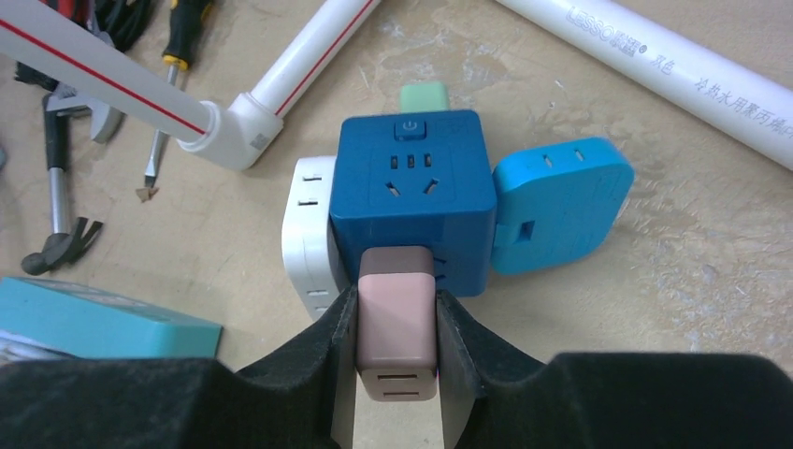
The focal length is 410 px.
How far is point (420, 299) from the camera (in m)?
0.132
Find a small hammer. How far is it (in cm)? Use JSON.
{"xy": [55, 179], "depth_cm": 33.2}
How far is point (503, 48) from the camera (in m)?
0.243
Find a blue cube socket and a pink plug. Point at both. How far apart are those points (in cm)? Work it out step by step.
Blue cube socket: at (412, 200), depth ≈ 14.2 cm
Pink plug: at (398, 341), depth ≈ 12.4 cm
Difference across the image ≈ 4.5 cm
Depth difference = 14.2 - 12.4 = 1.8 cm
Straight-line distance = √(difference across the image² + depth difference²) = √(4.5² + 1.8²) = 4.8 cm
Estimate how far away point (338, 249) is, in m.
0.154
